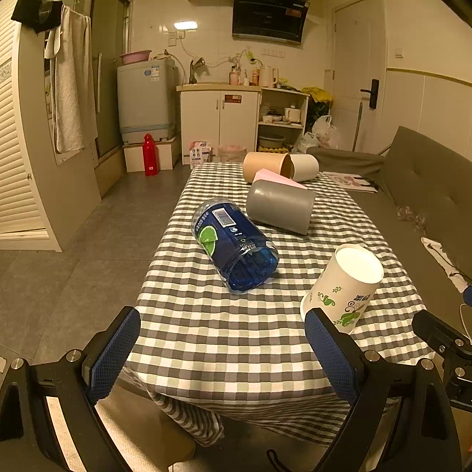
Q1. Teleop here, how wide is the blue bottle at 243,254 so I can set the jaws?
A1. about 6.0cm

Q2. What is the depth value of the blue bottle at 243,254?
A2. about 21.3cm

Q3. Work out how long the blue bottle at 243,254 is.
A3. about 12.0cm

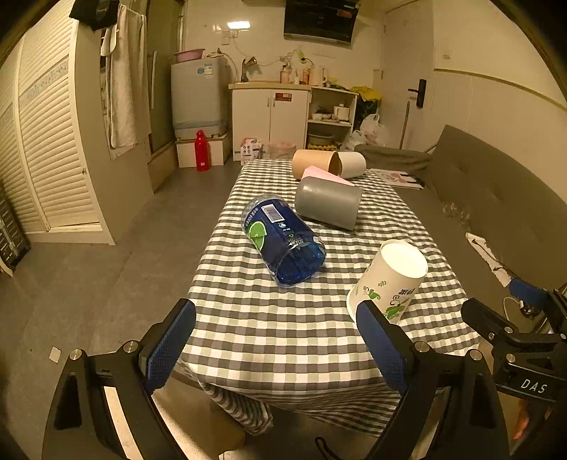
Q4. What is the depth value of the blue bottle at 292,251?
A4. about 21.7cm

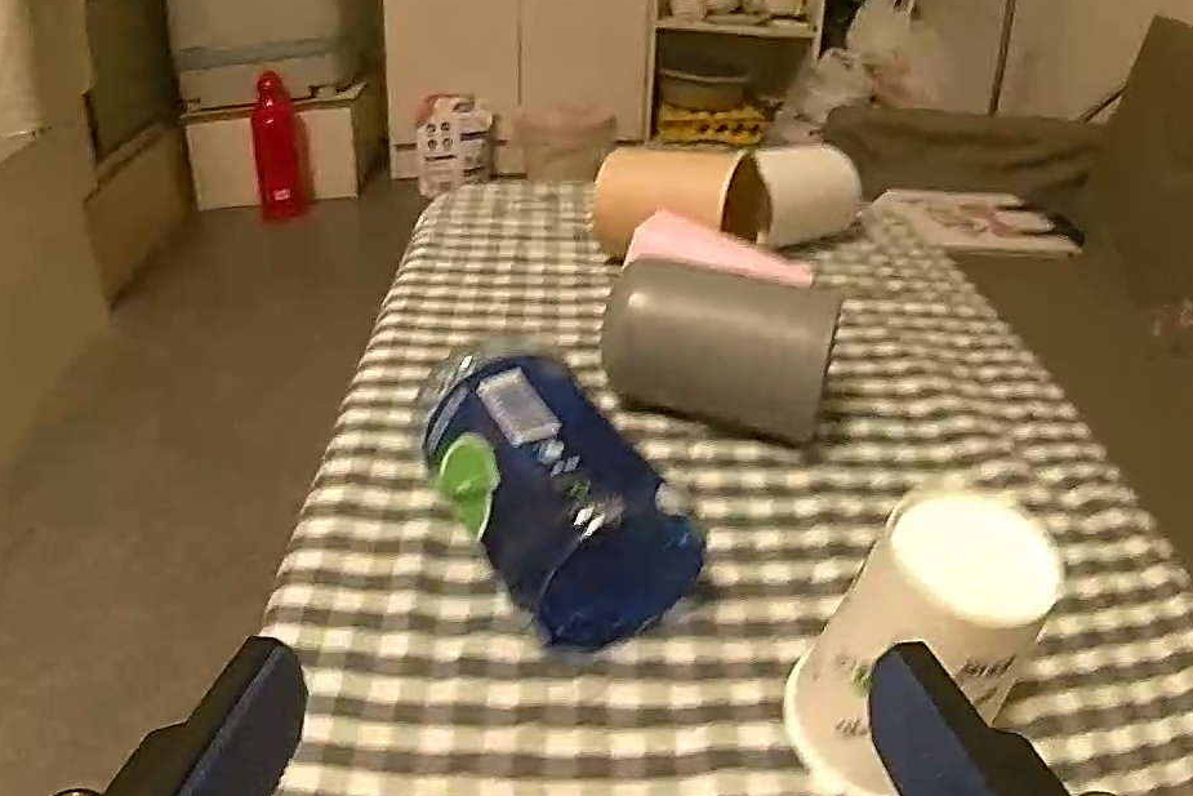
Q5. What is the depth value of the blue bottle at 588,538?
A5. about 22.9cm

